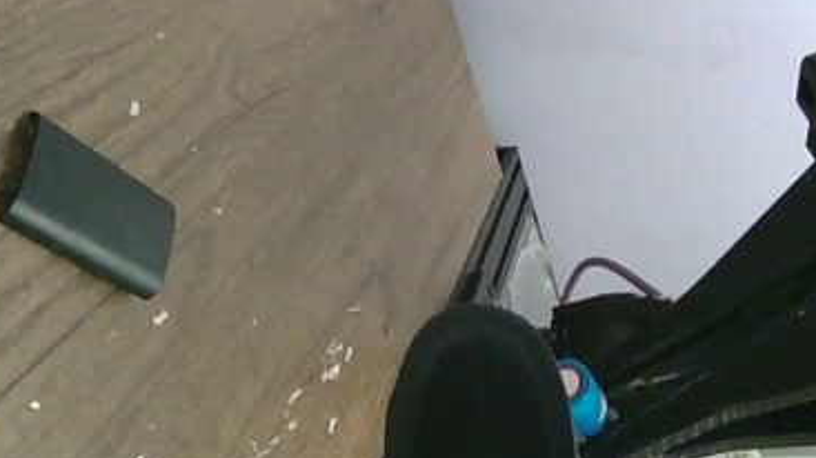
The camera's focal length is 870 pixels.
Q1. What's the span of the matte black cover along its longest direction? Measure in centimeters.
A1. Best guess, 6.1 cm.

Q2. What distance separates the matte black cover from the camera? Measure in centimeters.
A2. Somewhere near 27.0 cm.

